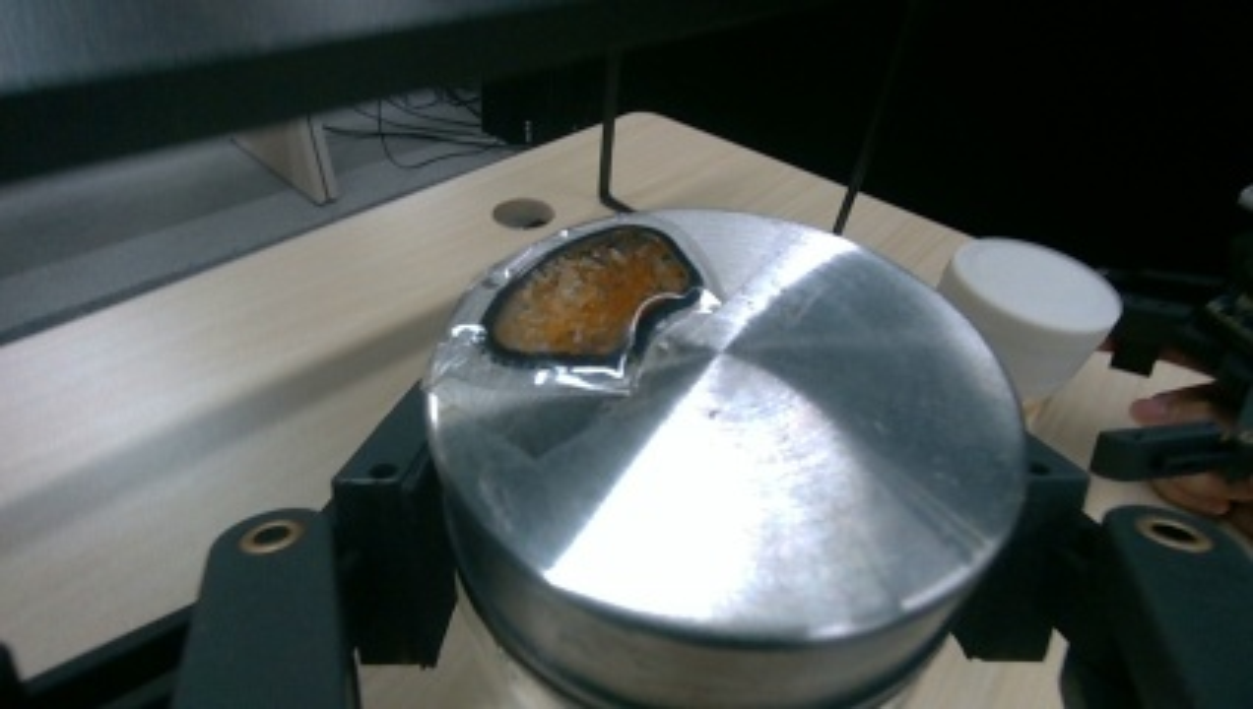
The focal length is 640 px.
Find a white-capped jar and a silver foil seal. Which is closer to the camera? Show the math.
White-capped jar: at (1029, 305), depth ≈ 24.6 cm
Silver foil seal: at (725, 444), depth ≈ 6.7 cm
Comparison: 6.7 < 24.6
Answer: silver foil seal
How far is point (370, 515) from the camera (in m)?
0.073
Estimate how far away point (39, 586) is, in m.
0.285
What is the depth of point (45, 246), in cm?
145.0
